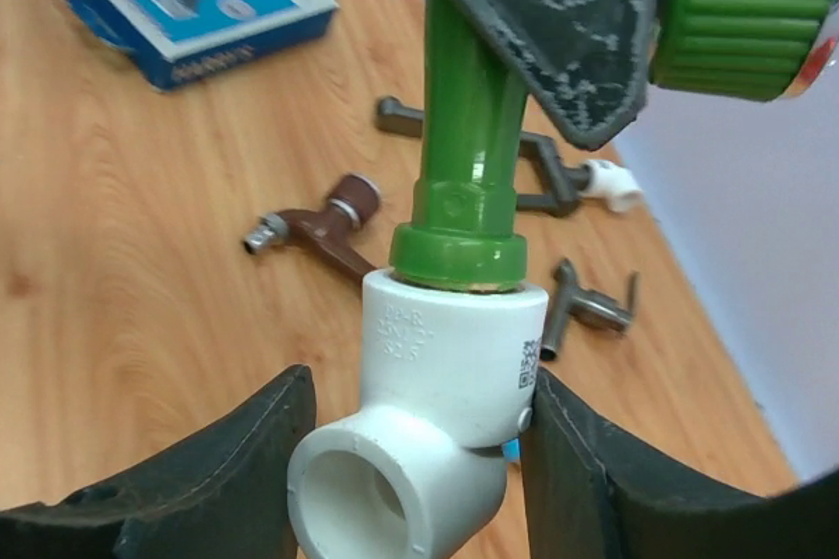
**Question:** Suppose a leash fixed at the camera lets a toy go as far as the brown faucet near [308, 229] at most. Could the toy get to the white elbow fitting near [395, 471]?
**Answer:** yes

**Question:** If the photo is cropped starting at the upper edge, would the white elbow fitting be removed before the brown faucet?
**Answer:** no

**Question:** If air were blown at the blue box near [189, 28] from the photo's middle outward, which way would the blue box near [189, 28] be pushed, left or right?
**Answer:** left

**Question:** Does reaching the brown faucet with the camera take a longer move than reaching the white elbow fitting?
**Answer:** yes

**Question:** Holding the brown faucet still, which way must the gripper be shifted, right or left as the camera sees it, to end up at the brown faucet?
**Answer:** left

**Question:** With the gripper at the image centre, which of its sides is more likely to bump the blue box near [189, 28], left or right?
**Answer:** left

